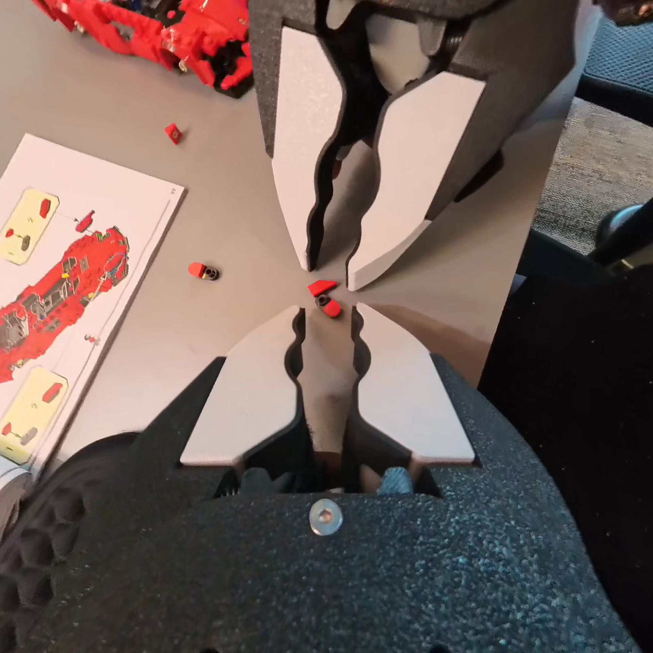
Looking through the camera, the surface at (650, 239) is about 31.3 cm away.
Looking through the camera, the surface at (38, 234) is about 17.7 cm away.
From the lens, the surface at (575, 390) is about 15.4 cm away.
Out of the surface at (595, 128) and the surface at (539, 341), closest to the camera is the surface at (539, 341).
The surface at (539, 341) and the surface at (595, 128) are 122.0 cm apart.
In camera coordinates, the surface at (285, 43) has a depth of 9.2 cm.
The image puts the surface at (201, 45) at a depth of 16.5 cm.
